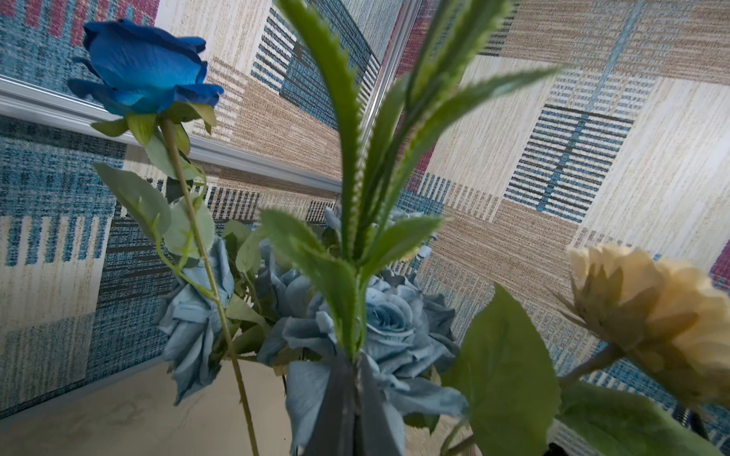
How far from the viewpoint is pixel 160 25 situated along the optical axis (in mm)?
320

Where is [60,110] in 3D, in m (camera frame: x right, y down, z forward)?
(-0.289, -0.102, 0.254)

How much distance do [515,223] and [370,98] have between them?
51.0 centimetres

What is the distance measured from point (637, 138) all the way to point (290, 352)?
29.57 inches

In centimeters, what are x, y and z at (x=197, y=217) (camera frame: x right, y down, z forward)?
(-9.9, -0.1, 16.4)

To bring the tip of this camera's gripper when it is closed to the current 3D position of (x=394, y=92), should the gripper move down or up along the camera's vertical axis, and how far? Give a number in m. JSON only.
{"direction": "up", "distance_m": 0.085}

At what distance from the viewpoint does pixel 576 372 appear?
0.469 feet

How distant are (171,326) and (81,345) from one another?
15.52 inches

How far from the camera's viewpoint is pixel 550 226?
586 millimetres

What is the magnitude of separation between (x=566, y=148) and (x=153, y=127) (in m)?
0.74

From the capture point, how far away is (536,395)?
0.14 metres

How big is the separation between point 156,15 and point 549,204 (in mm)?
776

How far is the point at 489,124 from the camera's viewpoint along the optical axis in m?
0.65

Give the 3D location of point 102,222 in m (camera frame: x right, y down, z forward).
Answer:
(-0.348, 0.003, 0.357)

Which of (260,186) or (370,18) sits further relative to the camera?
(370,18)

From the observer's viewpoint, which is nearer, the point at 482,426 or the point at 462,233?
the point at 482,426

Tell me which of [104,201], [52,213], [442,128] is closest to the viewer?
[442,128]

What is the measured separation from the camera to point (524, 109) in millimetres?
609

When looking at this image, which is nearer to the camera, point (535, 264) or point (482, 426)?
point (482, 426)

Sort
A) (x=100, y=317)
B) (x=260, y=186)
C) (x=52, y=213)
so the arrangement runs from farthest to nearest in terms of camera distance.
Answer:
(x=260, y=186) > (x=100, y=317) > (x=52, y=213)

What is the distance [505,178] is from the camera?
2.065 feet

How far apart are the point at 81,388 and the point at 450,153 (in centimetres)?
85.7

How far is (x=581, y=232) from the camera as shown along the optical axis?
1.836 ft

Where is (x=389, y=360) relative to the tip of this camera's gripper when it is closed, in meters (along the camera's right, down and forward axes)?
(0.022, 0.020, 0.044)

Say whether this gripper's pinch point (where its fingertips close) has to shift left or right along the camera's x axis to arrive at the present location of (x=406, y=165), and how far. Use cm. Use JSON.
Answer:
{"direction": "right", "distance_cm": 1.7}

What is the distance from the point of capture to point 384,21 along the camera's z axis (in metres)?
0.68

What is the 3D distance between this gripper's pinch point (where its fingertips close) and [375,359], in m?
0.05
